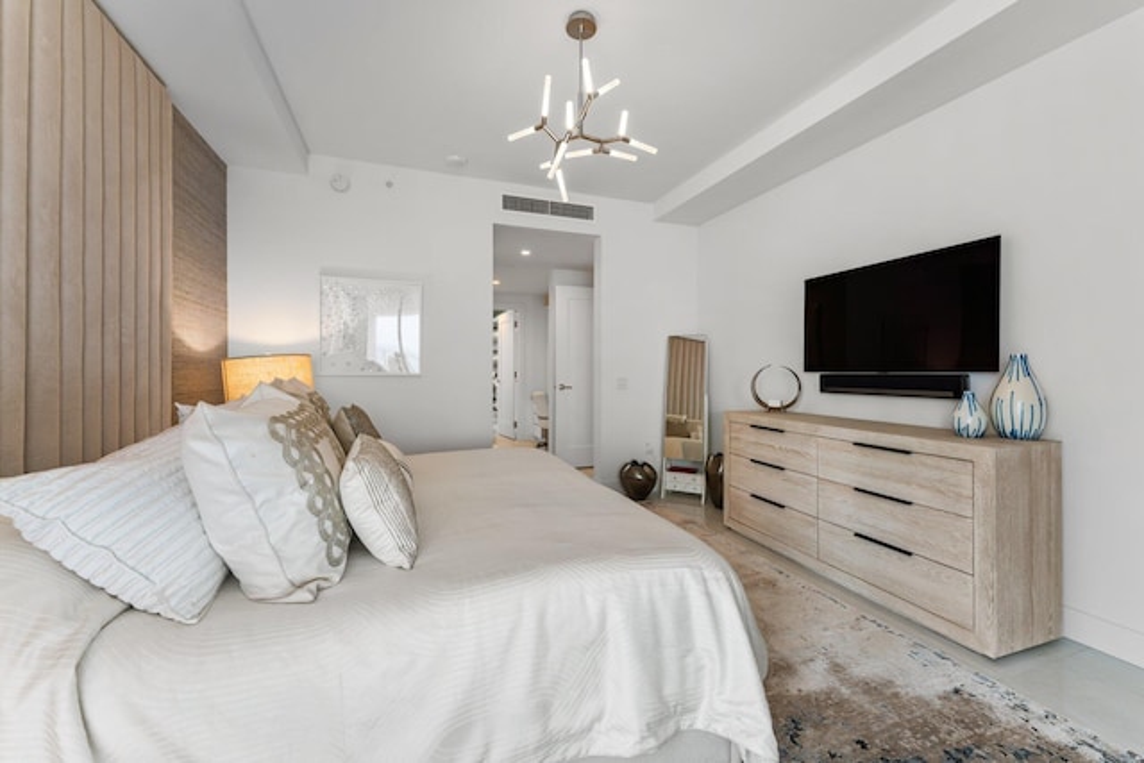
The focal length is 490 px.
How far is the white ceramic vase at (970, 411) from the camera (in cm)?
216.0
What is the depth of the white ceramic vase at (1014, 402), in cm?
208.4
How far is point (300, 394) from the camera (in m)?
2.189
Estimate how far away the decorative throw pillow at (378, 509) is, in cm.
123.4
